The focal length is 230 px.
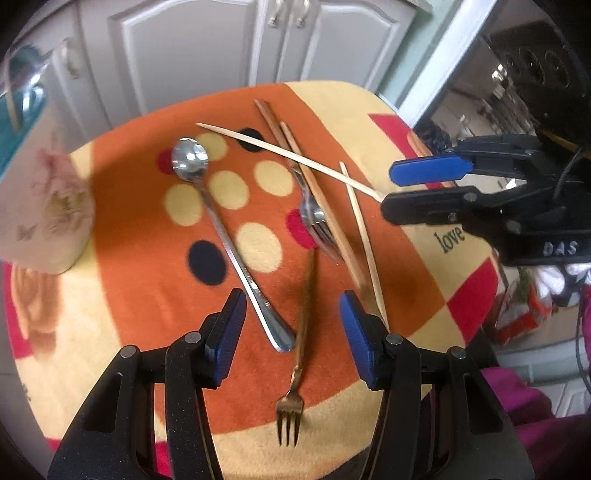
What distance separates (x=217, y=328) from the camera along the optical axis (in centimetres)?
8.4

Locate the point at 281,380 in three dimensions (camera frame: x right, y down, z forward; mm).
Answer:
(-7, 94, 134)

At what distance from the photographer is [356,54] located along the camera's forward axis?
1.674 ft

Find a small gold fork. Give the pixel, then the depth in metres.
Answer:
(299, 332), 0.148 metres

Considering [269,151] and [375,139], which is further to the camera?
[375,139]

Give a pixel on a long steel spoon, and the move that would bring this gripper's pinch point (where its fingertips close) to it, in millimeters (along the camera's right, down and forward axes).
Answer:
(225, 235), offset (-49, -39, 34)

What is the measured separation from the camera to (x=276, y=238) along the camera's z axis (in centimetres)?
17.4

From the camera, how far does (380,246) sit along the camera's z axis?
0.623 ft

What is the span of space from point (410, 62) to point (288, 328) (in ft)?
3.09

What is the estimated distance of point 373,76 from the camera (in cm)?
62.8

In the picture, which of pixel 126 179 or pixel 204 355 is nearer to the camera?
pixel 204 355

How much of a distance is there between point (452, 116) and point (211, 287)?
7.969ft

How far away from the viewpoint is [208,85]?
0.43 metres

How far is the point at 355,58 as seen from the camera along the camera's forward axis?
526mm

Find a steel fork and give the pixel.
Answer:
(313, 221)

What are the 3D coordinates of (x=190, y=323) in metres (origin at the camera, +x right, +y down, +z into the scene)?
(-0.069, 0.056, 0.138)

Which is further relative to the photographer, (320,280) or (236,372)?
(320,280)

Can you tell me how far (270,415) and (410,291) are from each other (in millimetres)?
153

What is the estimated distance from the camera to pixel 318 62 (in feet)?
1.66

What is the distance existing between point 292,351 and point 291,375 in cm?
1.7

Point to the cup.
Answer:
(40, 192)
